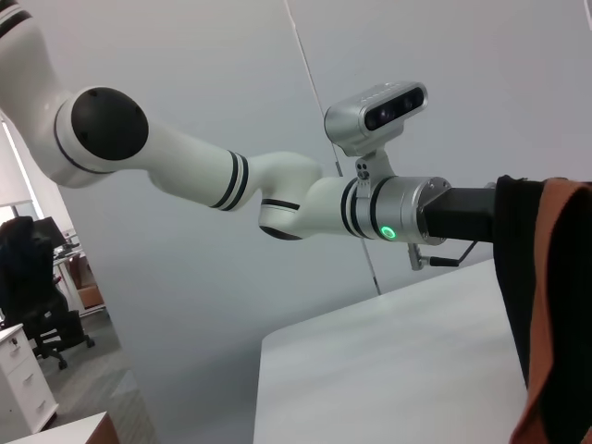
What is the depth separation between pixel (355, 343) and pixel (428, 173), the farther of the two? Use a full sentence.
From the camera, pixel (428, 173) is more distant than pixel (355, 343) by 13.8 centimetres.
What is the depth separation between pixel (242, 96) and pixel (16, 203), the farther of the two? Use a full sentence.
From the camera, pixel (16, 203) is more distant than pixel (242, 96) by 428.9 centimetres.
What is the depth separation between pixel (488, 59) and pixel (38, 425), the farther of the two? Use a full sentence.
From the camera, pixel (38, 425) is more distant than pixel (488, 59) by 197.4 centimetres.
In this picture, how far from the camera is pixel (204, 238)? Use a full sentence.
The camera is separated from pixel (204, 238) by 85.7 centimetres.
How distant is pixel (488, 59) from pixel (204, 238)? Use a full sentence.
A straight line from pixel (204, 238) to pixel (488, 59) would be 50.0 centimetres long.
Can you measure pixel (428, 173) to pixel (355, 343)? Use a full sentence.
The Euclidean distance from pixel (428, 173) to pixel (355, 343) measures 29.5 centimetres.
